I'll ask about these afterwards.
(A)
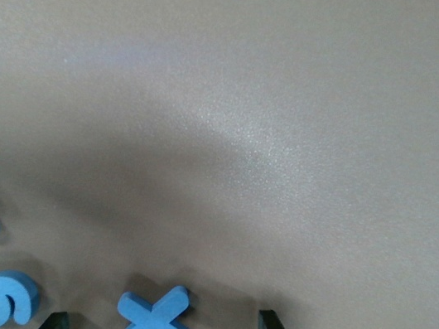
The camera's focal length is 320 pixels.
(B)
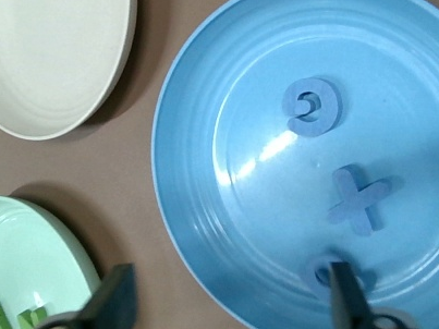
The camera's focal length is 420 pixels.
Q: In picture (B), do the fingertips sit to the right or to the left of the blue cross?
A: left
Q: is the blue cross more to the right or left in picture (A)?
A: left
